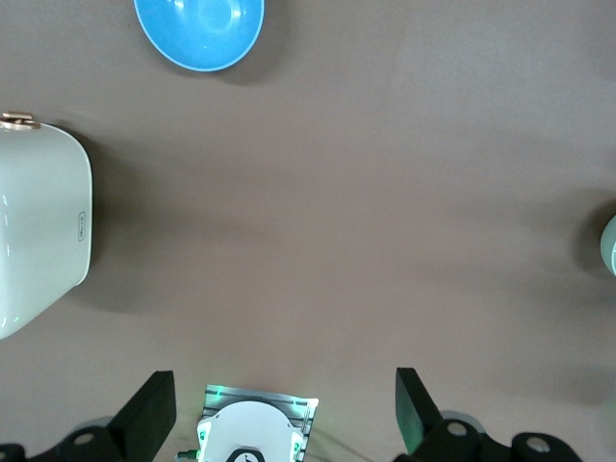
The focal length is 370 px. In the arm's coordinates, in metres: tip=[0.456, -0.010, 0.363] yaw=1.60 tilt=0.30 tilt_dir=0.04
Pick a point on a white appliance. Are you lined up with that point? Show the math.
White appliance: at (38, 232)
Spot straight below the gripper: (301, 178)
Gap right in the picture ≈ -0.281 m
Gap up in the picture ≈ -0.022 m
Picture right, in the arm's axes = (cos(yaw), sin(yaw)) = (cos(1.60), sin(1.60)) = (-0.029, 1.000)
Picture up, in the arm's axes = (-sin(yaw), cos(yaw)) = (-1.000, -0.029)
Move = gap right * picture right + gap up * picture up = -0.281 * (-0.029, 1.000) + (-0.022) * (-1.000, -0.029) = (0.030, -0.280) m
New position = tip + move = (0.456, -0.010) + (0.030, -0.280) = (0.486, -0.290) m
Distance to move = sqrt(0.030^2 + (-0.280)^2) = 0.282 m
Lined up (within 0.02 m)? 0.282 >= 0.02, so no
